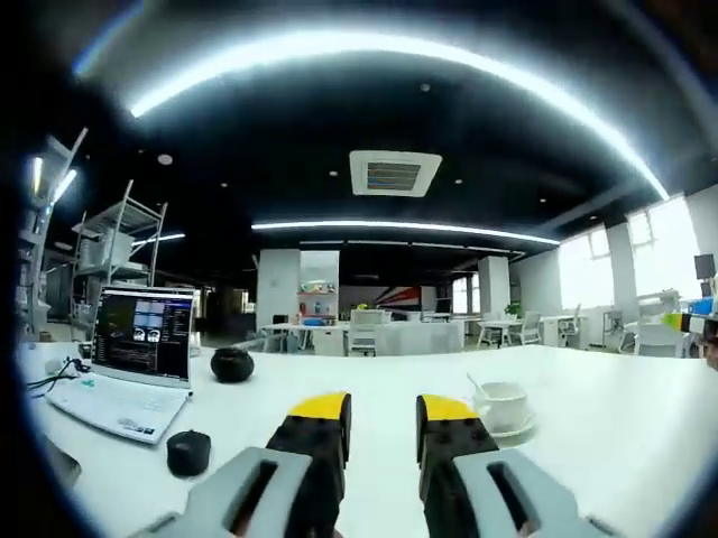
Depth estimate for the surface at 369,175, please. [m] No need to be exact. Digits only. 2.46
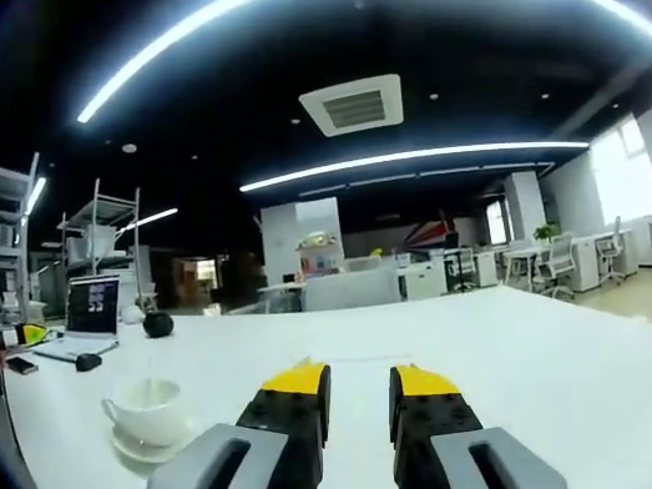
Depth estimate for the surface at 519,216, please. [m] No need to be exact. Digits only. 4.49
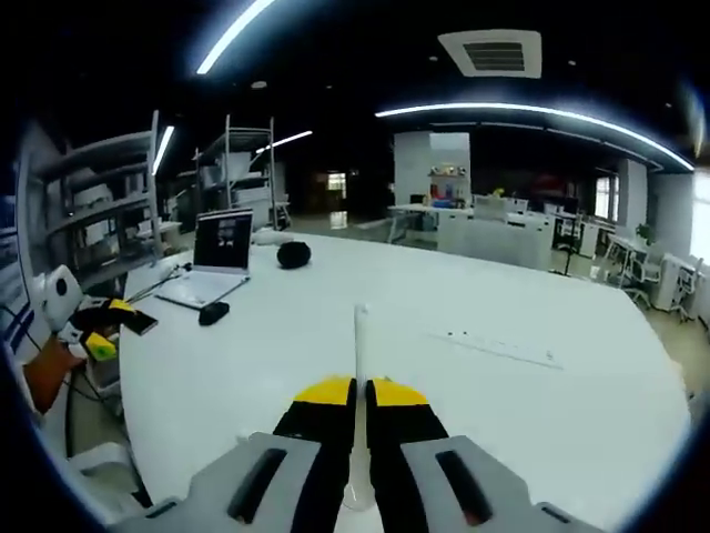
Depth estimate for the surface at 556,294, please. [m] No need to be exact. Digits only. 0.55
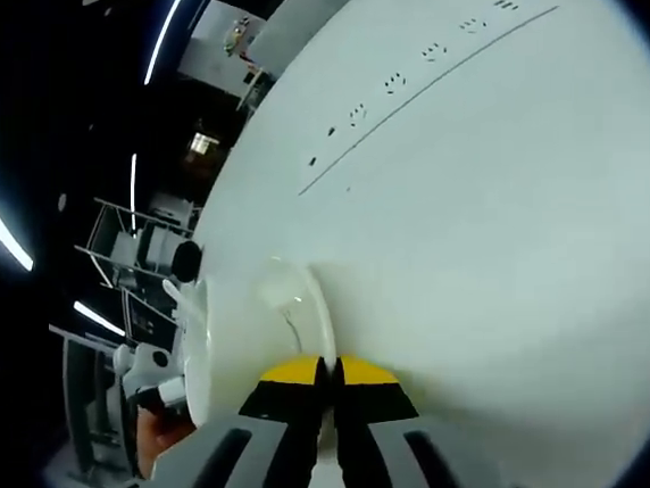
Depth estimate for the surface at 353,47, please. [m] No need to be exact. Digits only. 0.24
